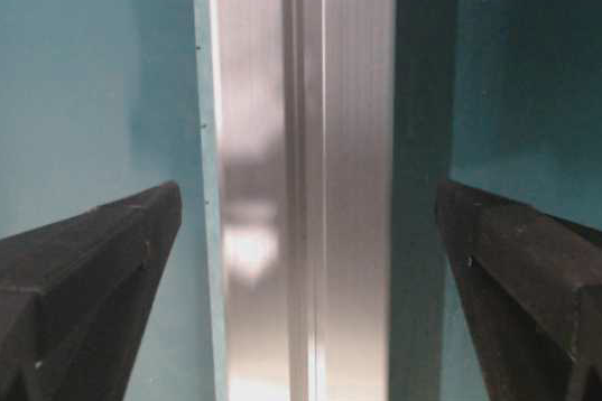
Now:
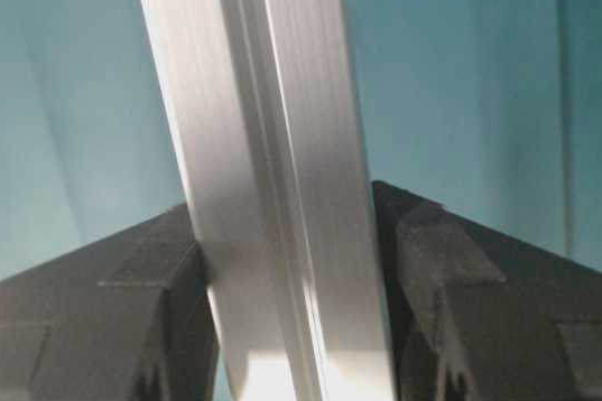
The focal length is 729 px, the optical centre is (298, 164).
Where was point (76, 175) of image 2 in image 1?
out of view
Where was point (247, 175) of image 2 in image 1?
moved
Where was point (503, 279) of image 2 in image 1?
on the gripper
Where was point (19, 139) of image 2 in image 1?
out of view
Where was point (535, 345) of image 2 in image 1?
on the gripper
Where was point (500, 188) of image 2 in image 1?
out of view
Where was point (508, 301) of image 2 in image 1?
on the gripper
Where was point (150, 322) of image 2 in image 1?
on the gripper
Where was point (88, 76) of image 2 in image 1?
out of view
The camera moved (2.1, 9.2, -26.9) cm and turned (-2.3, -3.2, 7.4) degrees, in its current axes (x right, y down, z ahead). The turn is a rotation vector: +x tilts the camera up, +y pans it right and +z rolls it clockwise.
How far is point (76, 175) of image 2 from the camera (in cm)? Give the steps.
Same point in image 1: out of view, so can't triangulate
Estimated depth ≈ 48.4 cm
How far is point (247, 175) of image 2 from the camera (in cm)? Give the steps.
Same point in image 1: it moved, so can't triangulate
Estimated depth ≈ 11.8 cm
